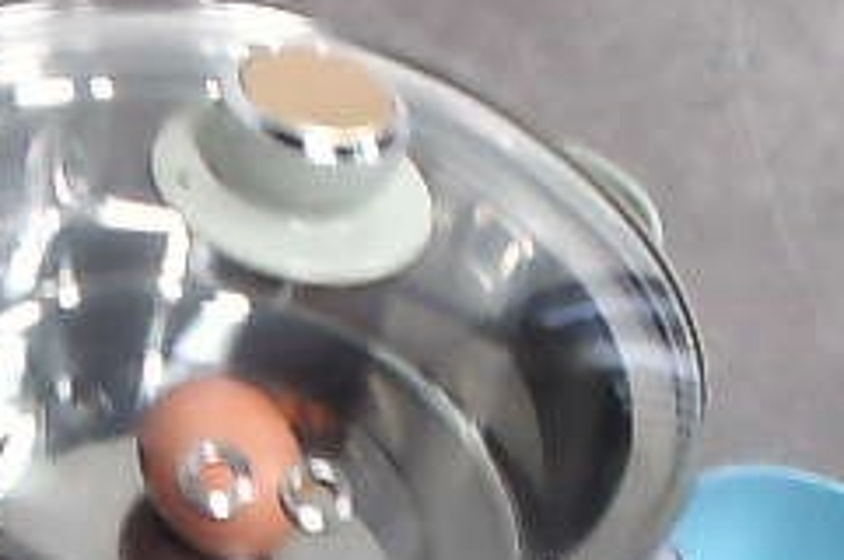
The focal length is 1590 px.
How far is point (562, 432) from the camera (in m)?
0.491
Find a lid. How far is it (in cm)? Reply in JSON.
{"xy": [85, 208], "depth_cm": 45.8}
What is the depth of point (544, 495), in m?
0.496
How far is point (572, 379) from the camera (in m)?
0.485
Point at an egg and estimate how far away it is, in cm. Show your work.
Location: (218, 449)
Opposite edges: (218, 376), (218, 558)
Span in pixels = 558 - 376 = 182 px
Real span: about 5.2 cm
Depth = focal length * real span / span in pixels = 1590 * 5.2 / 182 = 45.4 cm
